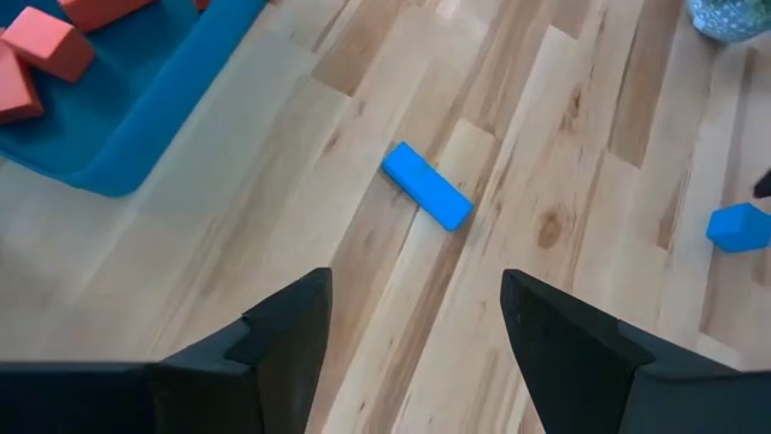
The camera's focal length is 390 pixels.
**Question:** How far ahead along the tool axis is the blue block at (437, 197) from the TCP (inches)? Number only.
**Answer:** 7.5

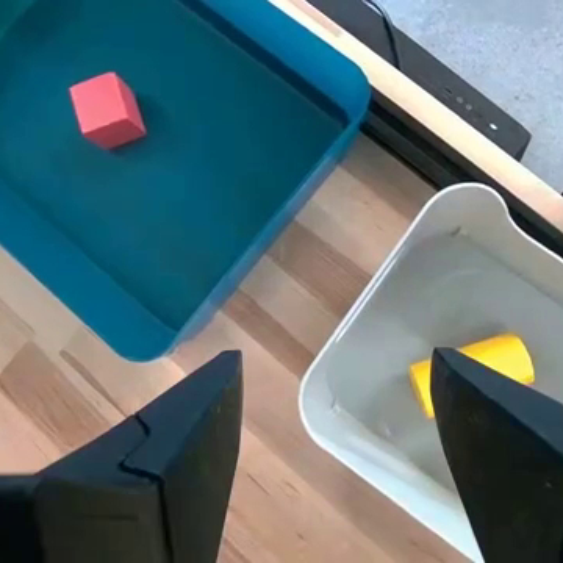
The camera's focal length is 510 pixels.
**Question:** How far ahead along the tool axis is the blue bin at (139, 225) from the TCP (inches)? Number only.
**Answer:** 8.8

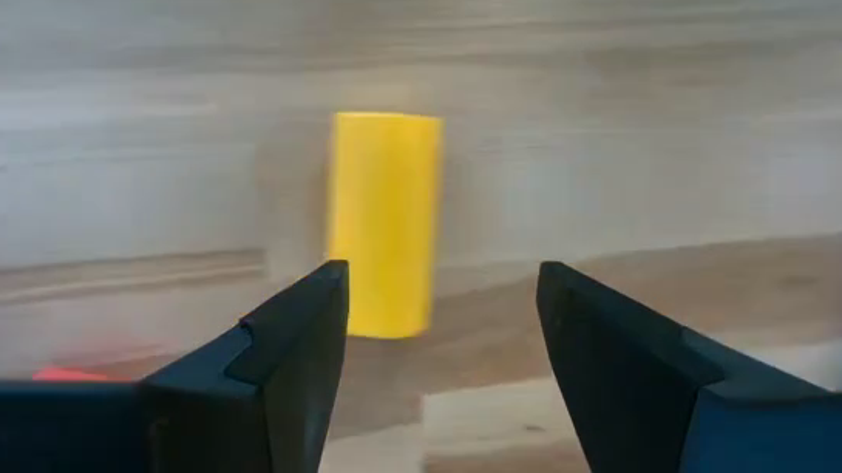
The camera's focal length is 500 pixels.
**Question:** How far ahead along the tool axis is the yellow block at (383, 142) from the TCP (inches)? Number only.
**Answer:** 1.3

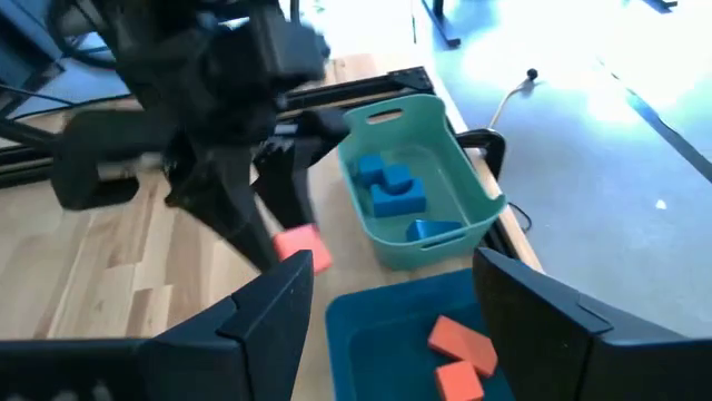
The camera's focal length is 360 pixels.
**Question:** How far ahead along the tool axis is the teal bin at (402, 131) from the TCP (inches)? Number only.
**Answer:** 15.4

